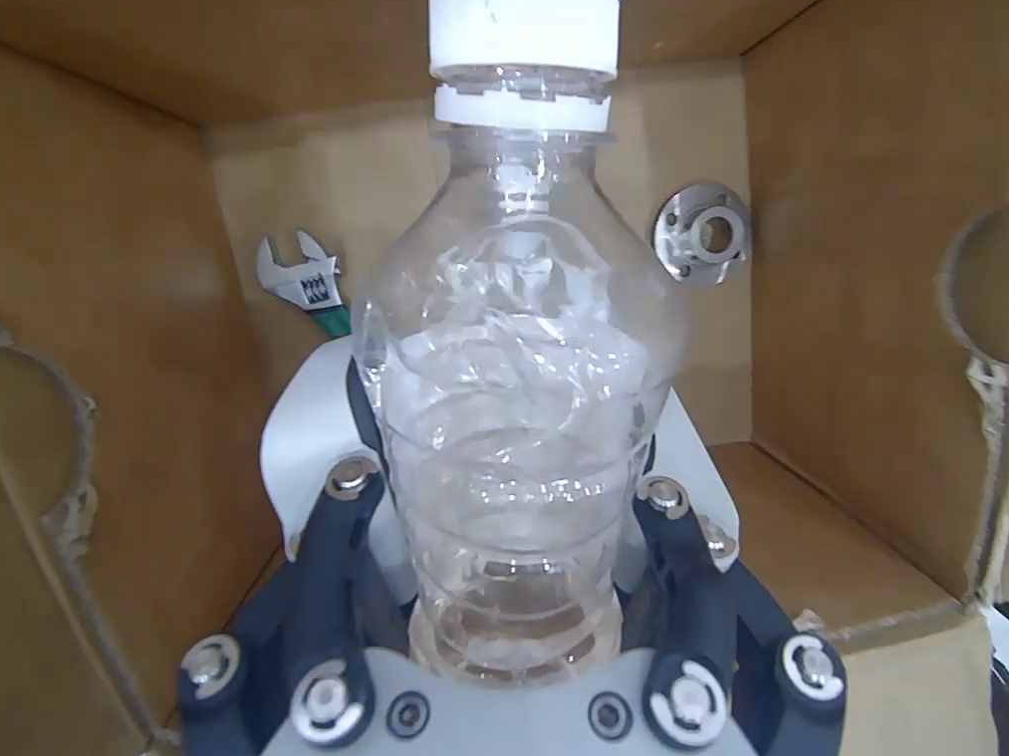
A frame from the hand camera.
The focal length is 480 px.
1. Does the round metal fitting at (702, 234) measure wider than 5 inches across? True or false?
False.
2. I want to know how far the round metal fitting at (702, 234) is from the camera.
Maybe 269 millimeters.
